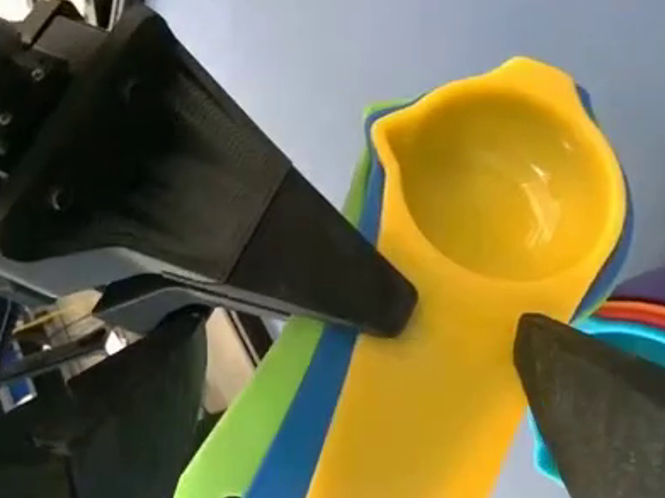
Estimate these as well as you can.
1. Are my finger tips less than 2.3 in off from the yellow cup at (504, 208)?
Yes
